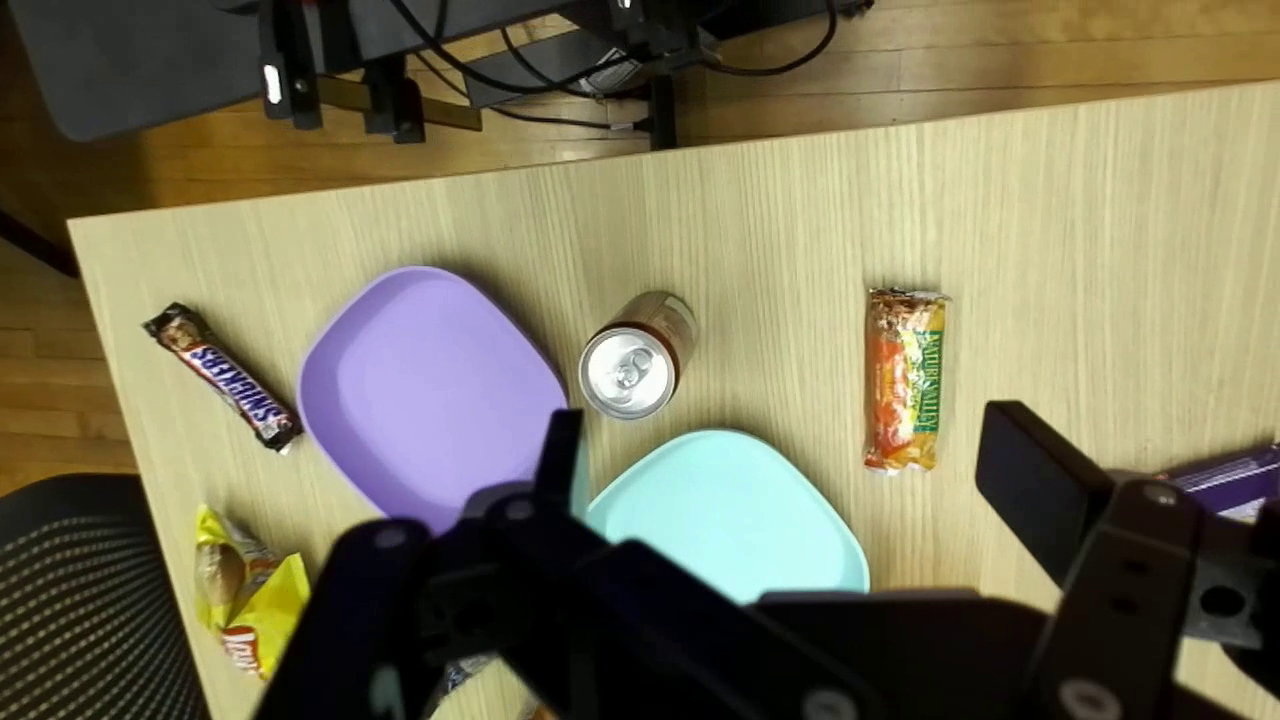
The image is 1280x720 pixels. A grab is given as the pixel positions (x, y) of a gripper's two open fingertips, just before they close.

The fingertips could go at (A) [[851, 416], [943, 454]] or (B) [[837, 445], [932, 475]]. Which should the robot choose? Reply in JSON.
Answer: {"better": "A", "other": "slips"}

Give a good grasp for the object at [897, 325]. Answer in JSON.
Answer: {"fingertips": [[850, 378], [952, 379]]}

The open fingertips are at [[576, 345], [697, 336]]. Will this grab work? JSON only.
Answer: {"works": true}

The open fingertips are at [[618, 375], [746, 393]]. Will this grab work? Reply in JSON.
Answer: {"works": false, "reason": "finger_hits_object"}

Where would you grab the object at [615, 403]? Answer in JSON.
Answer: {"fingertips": [[586, 319], [690, 395]]}

